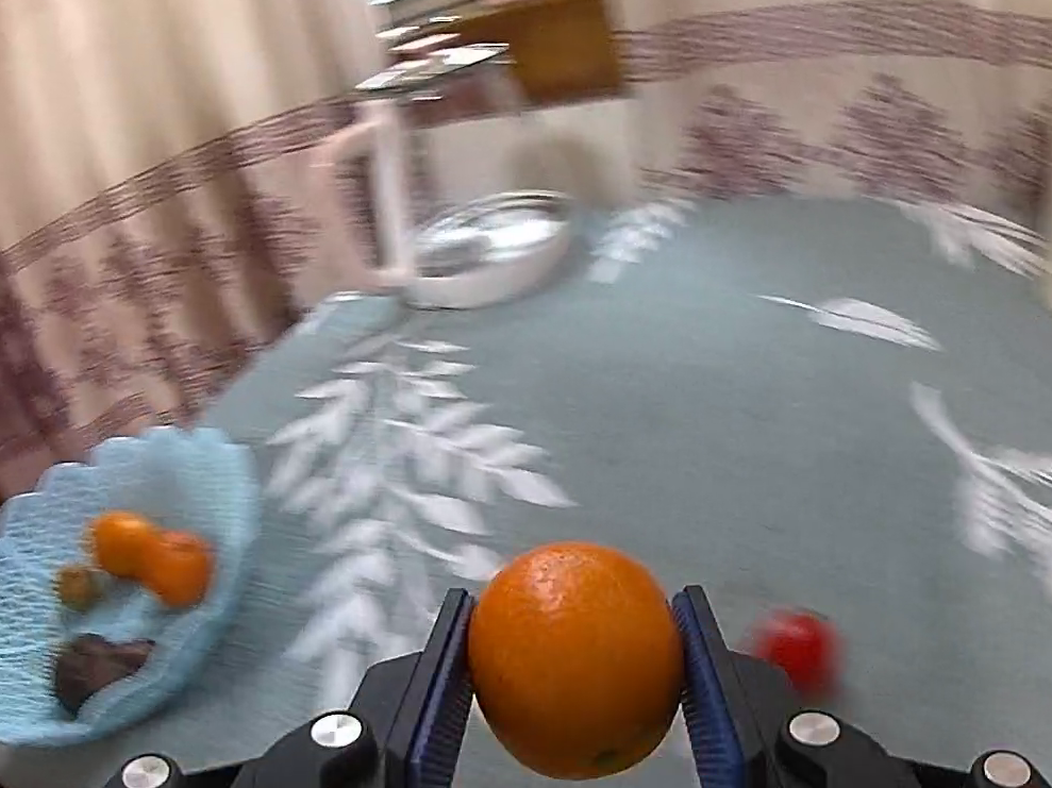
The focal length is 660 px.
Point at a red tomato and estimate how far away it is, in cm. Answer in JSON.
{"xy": [796, 641], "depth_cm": 19.7}
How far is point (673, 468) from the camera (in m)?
0.306
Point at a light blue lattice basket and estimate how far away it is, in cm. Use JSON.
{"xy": [187, 479], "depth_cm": 33.0}
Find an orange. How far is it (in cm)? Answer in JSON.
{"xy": [571, 632], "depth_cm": 9.4}
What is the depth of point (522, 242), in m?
0.492
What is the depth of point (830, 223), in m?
0.478
